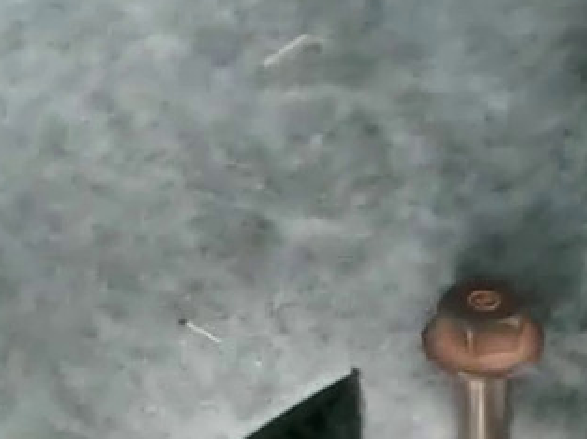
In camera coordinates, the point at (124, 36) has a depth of 0.136 m.
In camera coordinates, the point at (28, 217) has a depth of 0.150 m.
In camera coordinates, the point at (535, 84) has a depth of 0.130 m.
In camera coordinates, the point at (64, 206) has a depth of 0.148 m.
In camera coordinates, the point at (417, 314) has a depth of 0.147 m.
